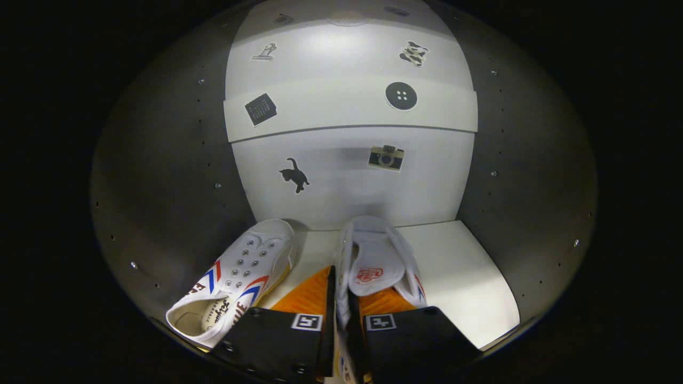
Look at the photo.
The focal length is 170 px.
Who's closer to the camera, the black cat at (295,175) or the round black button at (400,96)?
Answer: round black button
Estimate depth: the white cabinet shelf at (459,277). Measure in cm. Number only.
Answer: 15.4
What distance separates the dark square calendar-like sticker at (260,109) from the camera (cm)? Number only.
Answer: 17.2
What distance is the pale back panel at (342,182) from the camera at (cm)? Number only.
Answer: 22.8
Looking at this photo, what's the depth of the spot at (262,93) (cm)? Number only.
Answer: 16.1
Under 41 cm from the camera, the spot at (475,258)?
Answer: Yep.
